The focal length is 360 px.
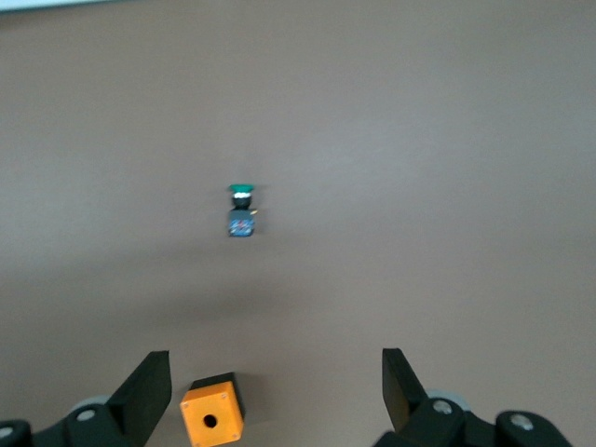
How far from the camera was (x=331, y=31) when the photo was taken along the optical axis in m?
0.541

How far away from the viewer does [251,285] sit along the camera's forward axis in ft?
1.899

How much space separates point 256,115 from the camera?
1.815ft

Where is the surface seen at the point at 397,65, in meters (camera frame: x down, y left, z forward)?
(-0.243, -0.148, 0.546)

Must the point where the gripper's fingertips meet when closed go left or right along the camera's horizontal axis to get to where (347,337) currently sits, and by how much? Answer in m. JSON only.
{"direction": "right", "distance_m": 0.088}

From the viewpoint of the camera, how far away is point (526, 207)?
566 mm

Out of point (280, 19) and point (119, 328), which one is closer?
point (280, 19)

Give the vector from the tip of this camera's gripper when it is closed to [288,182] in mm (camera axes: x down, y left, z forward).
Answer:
(-127, 8, 400)

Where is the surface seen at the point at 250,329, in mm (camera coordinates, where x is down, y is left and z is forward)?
(170, 82, 586)

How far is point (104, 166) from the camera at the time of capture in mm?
560

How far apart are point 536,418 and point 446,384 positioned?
0.571m

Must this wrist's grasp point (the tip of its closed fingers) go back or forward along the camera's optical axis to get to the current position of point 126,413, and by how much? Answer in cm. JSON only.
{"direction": "back", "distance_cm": 5.0}

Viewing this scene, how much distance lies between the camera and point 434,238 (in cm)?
57.1

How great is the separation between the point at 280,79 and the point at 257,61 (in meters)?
0.044

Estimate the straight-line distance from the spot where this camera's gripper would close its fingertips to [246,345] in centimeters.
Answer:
45.3

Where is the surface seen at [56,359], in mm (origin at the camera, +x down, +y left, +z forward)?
(223, 403, 590)

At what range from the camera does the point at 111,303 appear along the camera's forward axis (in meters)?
0.581

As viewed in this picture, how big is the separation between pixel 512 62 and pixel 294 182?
0.379 meters

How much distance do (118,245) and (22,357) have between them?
251 millimetres

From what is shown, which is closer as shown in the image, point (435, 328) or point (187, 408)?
point (187, 408)

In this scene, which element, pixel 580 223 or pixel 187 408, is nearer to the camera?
pixel 187 408

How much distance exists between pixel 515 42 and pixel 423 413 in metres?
0.624

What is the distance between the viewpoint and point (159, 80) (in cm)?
54.8

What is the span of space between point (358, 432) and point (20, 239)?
63.8 cm

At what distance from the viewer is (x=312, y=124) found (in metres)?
0.554
